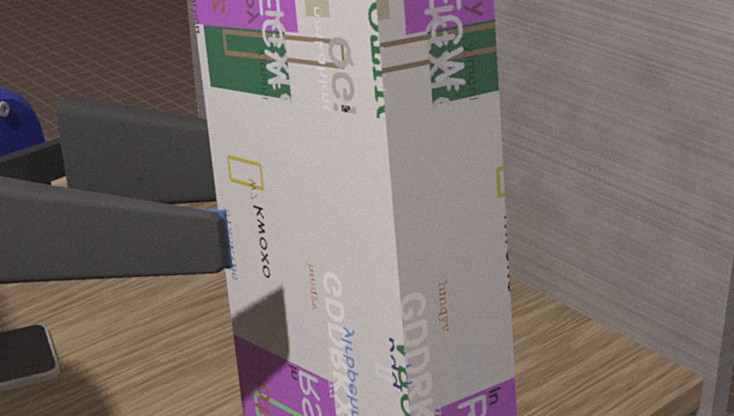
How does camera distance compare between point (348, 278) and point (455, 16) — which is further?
point (348, 278)

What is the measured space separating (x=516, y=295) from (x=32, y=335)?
38.0cm

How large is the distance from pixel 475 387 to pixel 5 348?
66.5 centimetres

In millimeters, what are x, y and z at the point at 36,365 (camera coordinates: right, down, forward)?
(-243, 115, 873)

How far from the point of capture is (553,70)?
2.861 feet

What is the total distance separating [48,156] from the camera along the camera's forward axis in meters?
0.41

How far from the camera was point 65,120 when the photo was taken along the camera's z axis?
410 millimetres

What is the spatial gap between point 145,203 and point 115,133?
104 millimetres

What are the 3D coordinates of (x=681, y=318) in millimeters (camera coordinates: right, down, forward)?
(226, 79, 854)

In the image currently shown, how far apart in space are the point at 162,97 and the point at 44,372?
2108mm

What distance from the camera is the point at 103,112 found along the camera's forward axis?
403 millimetres

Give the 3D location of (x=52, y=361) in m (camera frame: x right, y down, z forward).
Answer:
(-0.232, 0.113, 0.876)

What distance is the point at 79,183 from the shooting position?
41.5 cm

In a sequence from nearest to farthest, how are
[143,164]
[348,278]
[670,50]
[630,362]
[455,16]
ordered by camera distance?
[455,16] → [348,278] → [143,164] → [670,50] → [630,362]

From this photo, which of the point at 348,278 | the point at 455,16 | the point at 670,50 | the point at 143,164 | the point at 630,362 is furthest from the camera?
the point at 630,362

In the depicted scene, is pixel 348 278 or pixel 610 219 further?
pixel 610 219

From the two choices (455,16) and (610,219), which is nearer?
(455,16)

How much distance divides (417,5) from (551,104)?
0.63 meters

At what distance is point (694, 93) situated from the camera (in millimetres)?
781

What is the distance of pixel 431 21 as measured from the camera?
27.4 cm

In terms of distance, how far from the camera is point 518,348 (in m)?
0.89

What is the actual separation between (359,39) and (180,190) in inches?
5.54

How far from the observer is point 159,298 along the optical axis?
3.170ft
